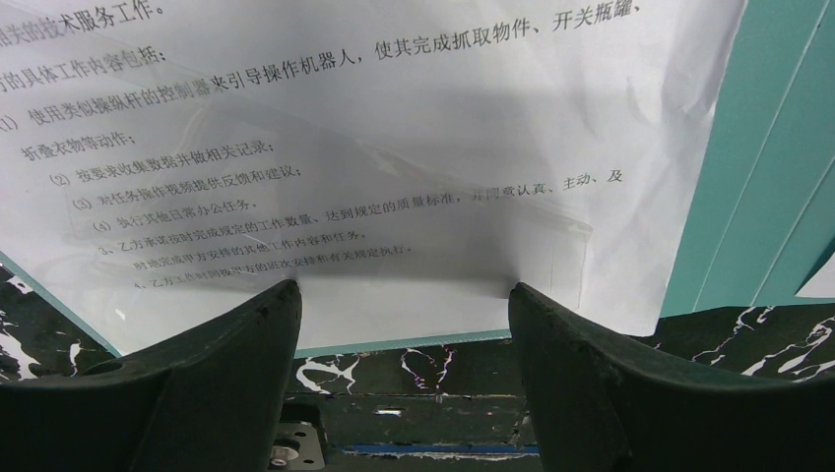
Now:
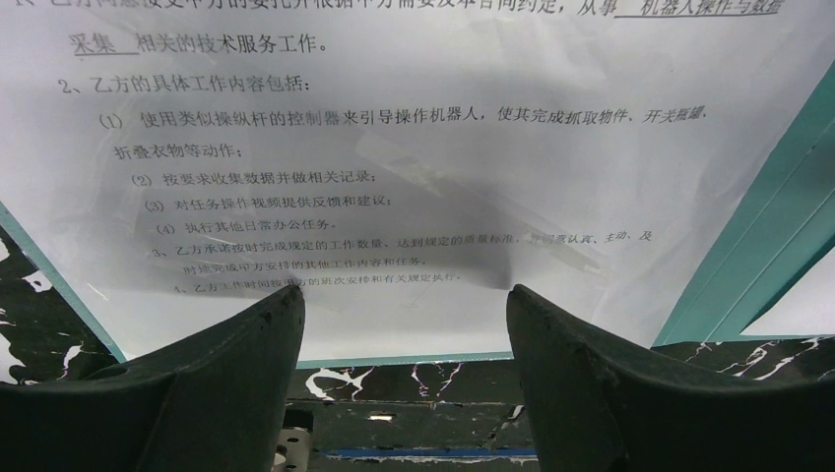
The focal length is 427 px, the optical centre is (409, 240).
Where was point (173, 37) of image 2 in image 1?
[20, 27]
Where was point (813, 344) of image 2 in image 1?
out of view
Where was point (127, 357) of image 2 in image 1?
[122, 353]
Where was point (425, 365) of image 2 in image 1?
[414, 353]
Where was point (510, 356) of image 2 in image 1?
[503, 337]
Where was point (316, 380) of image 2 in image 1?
[306, 372]
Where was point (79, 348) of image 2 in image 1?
[78, 346]
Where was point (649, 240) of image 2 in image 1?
[620, 181]
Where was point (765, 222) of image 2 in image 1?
[779, 141]
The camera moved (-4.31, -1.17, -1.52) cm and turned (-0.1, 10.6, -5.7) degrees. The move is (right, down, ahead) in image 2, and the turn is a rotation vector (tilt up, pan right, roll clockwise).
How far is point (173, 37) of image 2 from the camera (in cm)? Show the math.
In image 1: (20, 27)
Lens distortion: small
Without the rotation = (20, 27) rotated by (0.1, -10.6, 5.7) degrees = (-125, -71)
Parallax in x = -125 − 173 = -298 px
Pixels from centre = -125 − 409 = -534 px
Depth = (focal length × move right − pixels from centre × move ahead) / parallax = (427 × (-4.31) − (-534) × (-1.52)) / (-298) = (-1840.37 − 811.68) / (-298) = -2652.05 / (-298) = 8.9 cm
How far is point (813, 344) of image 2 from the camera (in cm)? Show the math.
In image 1: out of view, so can't triangulate
Depth by eye ≈ 21.2 cm
